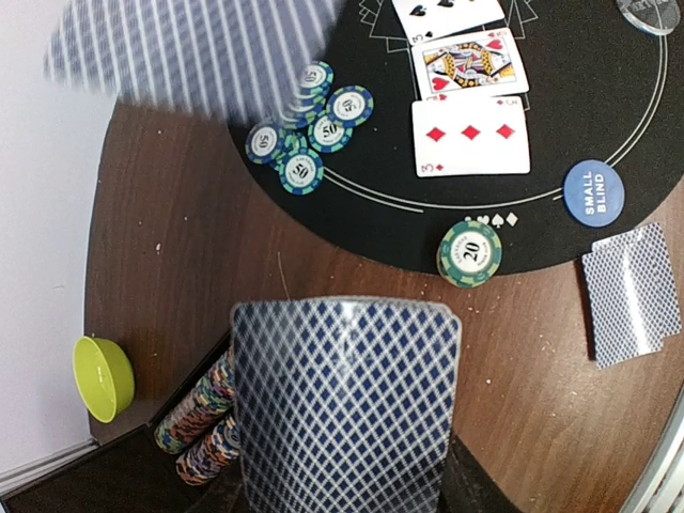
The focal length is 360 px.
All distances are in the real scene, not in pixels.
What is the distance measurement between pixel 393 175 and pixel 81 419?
633 mm

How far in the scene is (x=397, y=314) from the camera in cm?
7.5

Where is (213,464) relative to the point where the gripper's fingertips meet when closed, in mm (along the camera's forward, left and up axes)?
(203, 136, -140)

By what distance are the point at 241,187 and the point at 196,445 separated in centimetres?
26.1

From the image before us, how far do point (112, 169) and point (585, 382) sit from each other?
0.58 m

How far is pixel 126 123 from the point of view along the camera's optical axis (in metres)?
0.39

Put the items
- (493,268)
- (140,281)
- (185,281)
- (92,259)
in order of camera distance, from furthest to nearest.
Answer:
1. (92,259)
2. (140,281)
3. (185,281)
4. (493,268)

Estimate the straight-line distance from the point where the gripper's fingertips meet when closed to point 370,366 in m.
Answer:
0.04

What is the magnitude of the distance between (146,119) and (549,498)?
59.0cm

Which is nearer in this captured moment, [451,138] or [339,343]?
[339,343]

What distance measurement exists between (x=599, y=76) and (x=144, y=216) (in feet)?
1.56

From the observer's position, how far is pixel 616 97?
204 mm

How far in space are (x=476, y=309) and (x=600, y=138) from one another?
16.2 cm

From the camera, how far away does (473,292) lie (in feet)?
0.83

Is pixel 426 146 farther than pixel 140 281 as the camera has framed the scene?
No

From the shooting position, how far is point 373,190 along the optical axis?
27.5 centimetres

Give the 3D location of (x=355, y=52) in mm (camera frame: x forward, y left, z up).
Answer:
(276, -3, 187)

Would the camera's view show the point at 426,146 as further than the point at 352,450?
Yes

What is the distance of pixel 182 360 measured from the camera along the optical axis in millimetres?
359

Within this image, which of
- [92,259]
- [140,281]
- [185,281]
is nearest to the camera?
[185,281]

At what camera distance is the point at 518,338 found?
24.2 centimetres

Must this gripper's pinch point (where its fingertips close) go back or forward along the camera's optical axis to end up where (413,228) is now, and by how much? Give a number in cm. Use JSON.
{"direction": "forward", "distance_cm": 17.1}

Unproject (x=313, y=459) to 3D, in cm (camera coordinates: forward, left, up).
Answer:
(7.4, 0.9, -4.4)

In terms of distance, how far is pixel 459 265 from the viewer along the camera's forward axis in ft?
0.74

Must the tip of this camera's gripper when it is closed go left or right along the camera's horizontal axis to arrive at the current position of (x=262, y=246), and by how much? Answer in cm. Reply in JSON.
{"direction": "left", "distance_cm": 8.2}

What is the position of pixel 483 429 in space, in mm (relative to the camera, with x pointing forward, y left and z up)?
(251, -103, -128)

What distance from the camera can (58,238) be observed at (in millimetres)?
391
